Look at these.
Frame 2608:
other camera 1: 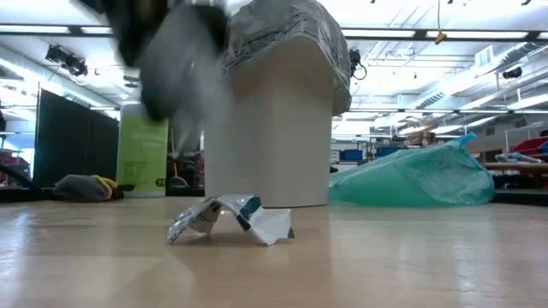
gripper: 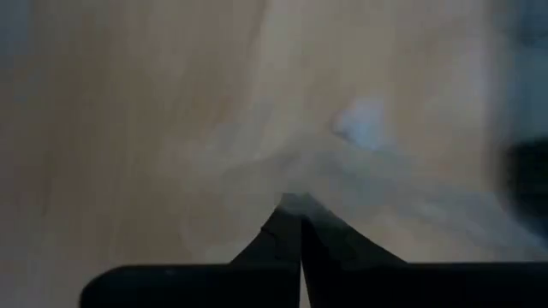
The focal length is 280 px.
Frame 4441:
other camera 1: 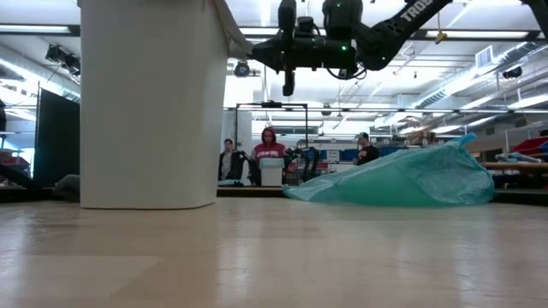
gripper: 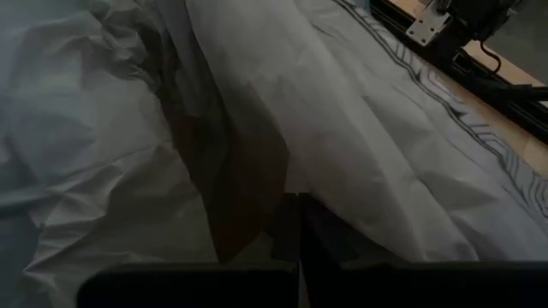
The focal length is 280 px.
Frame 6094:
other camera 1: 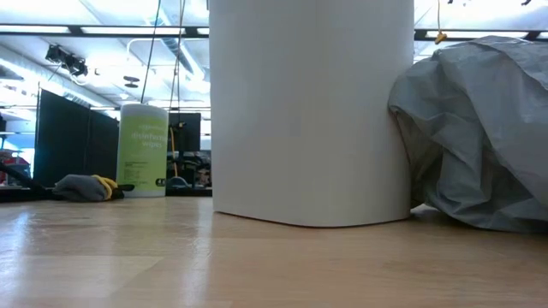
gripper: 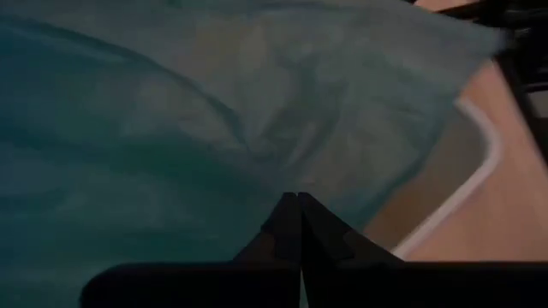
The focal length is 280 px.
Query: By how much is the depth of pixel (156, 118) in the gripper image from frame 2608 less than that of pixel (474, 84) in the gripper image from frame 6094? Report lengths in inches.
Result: 12.4
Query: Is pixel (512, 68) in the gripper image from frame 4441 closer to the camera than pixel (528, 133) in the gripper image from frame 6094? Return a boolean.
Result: false
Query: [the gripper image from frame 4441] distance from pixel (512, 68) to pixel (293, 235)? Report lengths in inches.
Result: 32.1
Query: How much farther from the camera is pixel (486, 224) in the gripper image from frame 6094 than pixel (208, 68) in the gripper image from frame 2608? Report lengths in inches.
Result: 7.5
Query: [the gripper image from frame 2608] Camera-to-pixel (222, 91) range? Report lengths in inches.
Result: 7.0
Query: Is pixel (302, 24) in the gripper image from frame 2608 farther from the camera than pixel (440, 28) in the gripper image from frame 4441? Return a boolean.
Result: false
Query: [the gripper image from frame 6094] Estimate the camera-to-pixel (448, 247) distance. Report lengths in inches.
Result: 14.4
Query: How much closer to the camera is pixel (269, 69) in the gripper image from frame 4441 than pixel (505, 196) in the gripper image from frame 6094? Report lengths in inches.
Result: 10.4
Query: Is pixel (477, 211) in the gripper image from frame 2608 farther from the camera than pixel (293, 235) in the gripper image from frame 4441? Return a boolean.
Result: true
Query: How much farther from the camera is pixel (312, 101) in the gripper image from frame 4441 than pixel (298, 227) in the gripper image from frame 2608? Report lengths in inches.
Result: 1.2
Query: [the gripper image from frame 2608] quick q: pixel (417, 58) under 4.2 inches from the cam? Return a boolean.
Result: false
